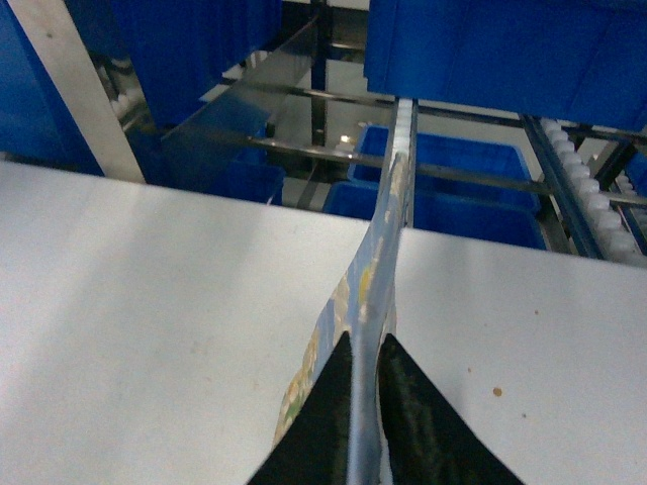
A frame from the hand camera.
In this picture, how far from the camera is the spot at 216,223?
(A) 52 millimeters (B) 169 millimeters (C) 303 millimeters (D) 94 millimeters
C
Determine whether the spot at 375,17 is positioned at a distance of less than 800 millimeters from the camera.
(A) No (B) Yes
B
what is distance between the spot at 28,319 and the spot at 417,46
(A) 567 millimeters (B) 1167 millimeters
A
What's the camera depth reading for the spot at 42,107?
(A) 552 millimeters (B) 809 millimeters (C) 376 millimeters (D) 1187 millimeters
C
